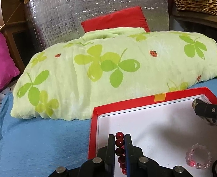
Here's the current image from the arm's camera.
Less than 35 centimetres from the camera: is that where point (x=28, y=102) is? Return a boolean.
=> true
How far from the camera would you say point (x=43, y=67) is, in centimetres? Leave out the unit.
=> 27.8
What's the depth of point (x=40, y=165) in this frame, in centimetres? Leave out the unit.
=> 17.1
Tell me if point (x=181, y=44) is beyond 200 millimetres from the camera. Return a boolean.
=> true
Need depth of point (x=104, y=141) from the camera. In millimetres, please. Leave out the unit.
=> 190
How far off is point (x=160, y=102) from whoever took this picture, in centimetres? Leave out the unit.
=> 22.5
